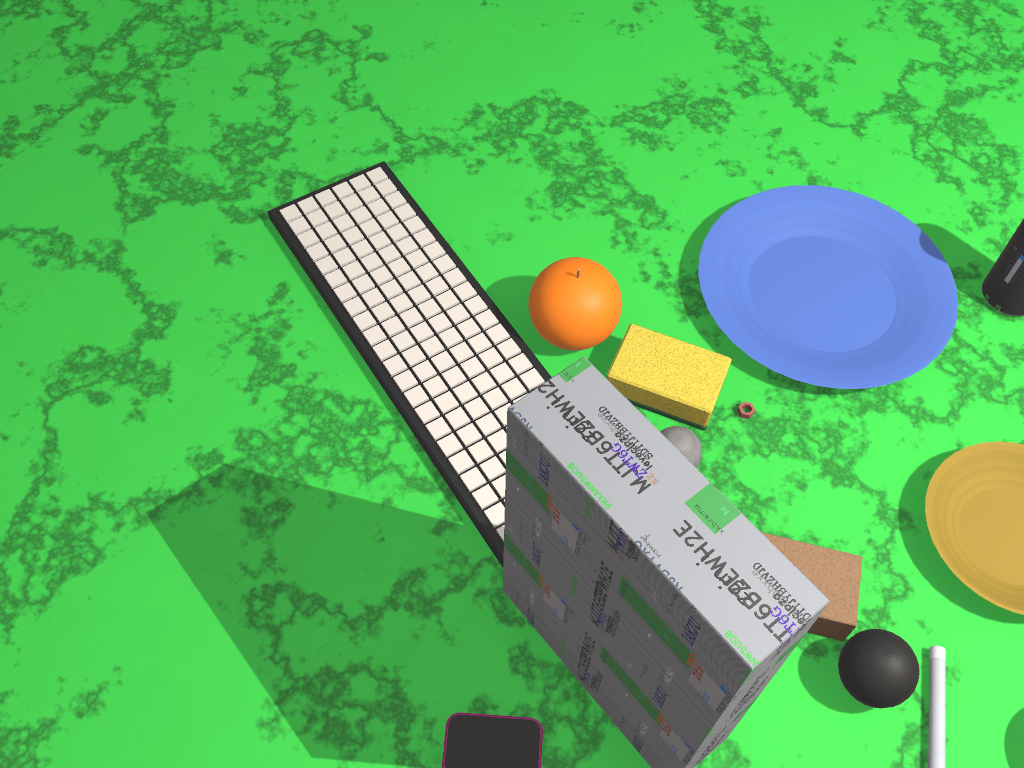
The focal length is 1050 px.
real distance the box at column 642, row 570 to the keyboard at column 418, row 329:
44 centimetres
the box at column 642, row 570 or the plate at column 828, row 287 farther away:
the plate
the sponge at column 668, row 376 depth from viewpoint:
90 centimetres
estimated width of the plate at column 828, row 287:
24 centimetres
